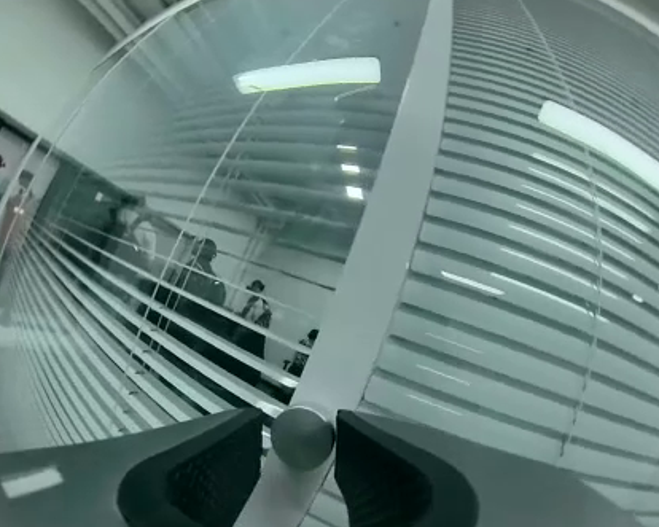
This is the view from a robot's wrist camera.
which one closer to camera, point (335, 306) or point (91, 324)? point (335, 306)
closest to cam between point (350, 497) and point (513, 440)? point (350, 497)
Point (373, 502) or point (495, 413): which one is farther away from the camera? point (495, 413)
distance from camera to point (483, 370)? 13.2cm
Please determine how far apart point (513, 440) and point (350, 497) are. 11.9cm
